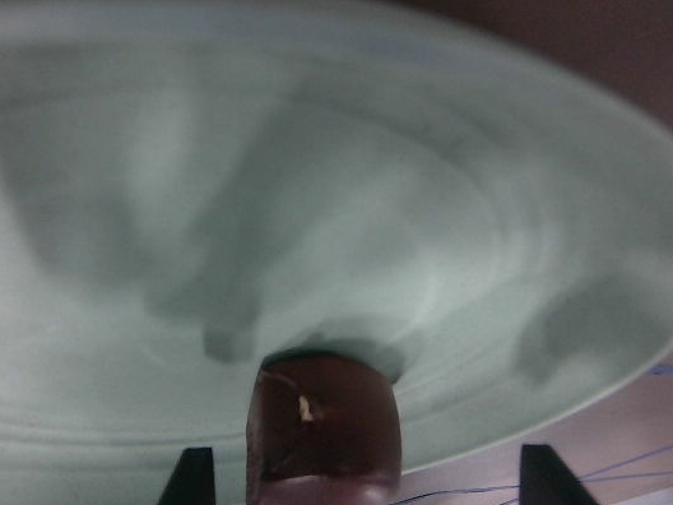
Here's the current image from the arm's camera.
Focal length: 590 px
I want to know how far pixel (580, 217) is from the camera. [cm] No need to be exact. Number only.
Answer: 10
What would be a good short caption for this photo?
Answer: Shiny brown object by a pale dish
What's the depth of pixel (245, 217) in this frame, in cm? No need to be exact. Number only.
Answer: 10
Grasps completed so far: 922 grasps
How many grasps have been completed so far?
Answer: 922 grasps
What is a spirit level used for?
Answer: A spirit level is used to check whether a surface is level or upright.
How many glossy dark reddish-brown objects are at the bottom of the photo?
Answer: There is one glossy dark reddish-brown object.
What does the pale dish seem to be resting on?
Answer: A brownish-pink surface
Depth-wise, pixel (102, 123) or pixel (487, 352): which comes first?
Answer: pixel (102, 123)
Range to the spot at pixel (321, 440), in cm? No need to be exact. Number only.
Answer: 14
